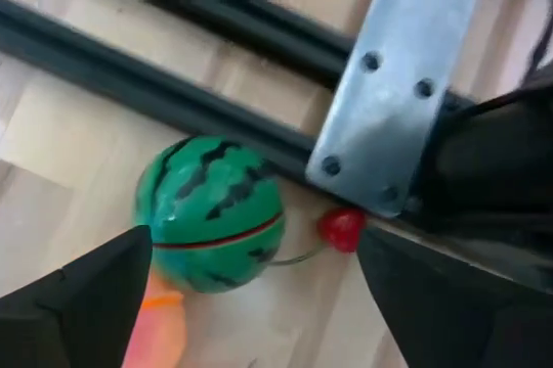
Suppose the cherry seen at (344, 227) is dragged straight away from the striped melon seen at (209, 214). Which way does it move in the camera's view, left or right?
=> right
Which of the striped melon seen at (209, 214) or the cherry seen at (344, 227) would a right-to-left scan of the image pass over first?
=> the cherry
